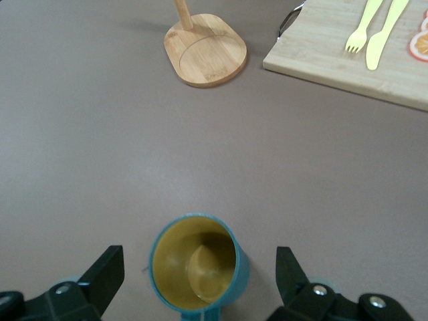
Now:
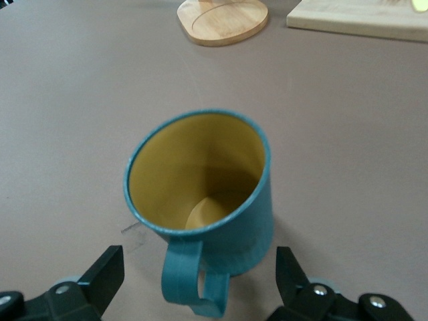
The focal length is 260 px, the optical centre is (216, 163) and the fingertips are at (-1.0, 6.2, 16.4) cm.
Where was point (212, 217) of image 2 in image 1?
[206, 262]
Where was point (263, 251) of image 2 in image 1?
[244, 284]
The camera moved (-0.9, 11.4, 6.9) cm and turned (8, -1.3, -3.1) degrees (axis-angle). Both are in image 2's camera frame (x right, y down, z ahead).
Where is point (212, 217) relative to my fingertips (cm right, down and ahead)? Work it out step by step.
In image 1: (206, 262)
Lens distortion: small
Without the rotation = (206, 262) rotated by (-8, 1.3, 3.1) degrees = (205, 305)
Parallax in y = 305 - 217 = 88 px
Pixels from centre = 305 - 163 = 142 px
Depth = (focal length * move down - pixels from centre * move ahead) / parallax = (260 * 11.4 - 142 * 6.9) / 88 = (2964 - 979.8) / 88 = 1984.2 / 88 = 22.5 cm
Right of the camera = (x - centre x) * depth / focal length = (212 - 216) * 22.5 / 260 = -0.3 cm
Down from the camera = (y - centre y) * depth / focal length = (217 - 163) * 22.5 / 260 = 4.7 cm
Offset = (right, down, depth) - fingertips = (-0.3, 4.7, 22.5) - (-1.0, 6.2, 16.4) = (0.7, -1.5, 6.1) cm
Between the fingers? no
